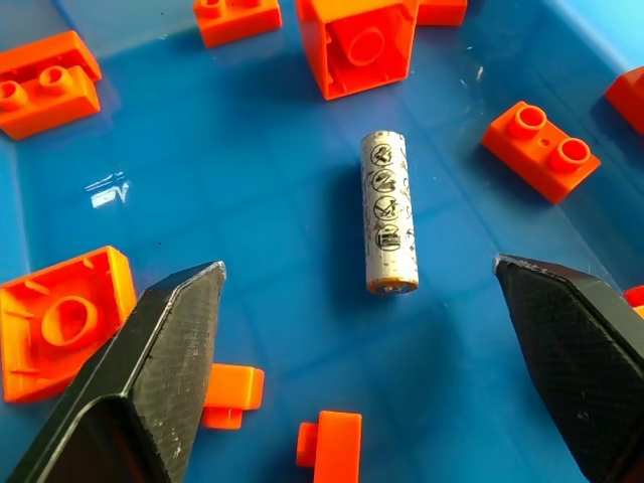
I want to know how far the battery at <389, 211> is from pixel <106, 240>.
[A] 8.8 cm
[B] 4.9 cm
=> A
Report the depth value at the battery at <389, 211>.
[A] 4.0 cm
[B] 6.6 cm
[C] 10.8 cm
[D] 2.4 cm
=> C
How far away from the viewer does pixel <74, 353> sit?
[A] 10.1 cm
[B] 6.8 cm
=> A
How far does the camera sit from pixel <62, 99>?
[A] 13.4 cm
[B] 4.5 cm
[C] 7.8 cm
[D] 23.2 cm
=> A
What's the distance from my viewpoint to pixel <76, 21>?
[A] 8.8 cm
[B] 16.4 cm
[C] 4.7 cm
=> B
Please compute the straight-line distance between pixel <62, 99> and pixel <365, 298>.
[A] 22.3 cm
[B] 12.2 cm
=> B
